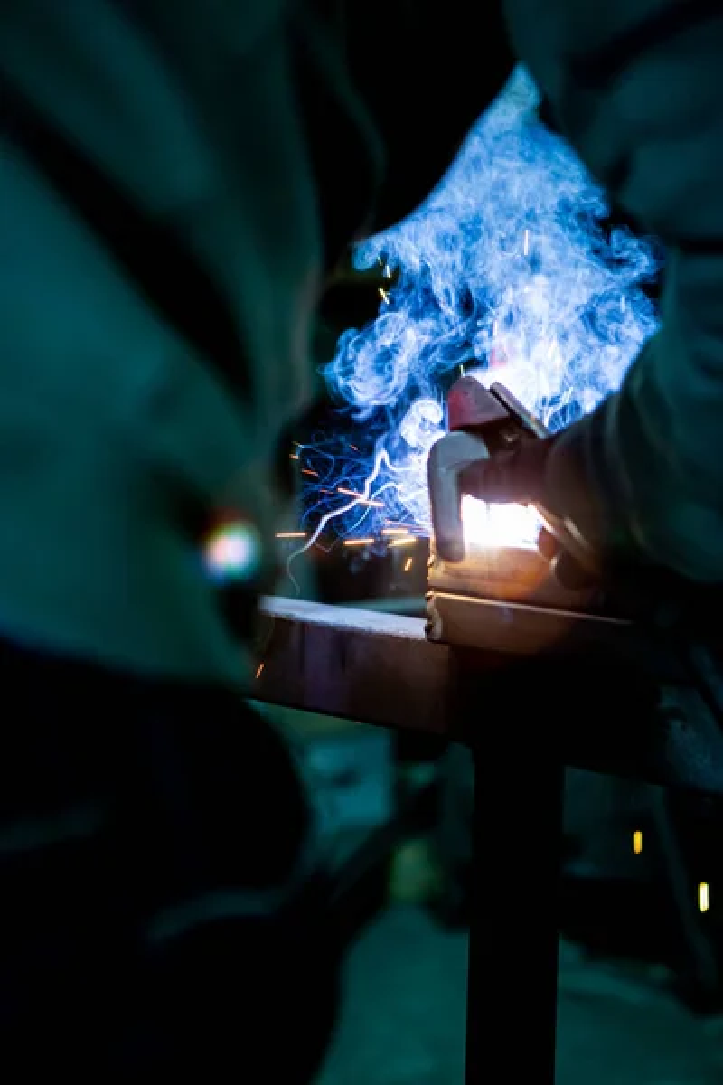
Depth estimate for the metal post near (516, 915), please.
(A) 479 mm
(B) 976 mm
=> B
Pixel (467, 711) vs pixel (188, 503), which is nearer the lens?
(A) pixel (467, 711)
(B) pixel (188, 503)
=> B
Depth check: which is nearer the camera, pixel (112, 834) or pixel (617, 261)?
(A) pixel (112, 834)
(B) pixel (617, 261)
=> A
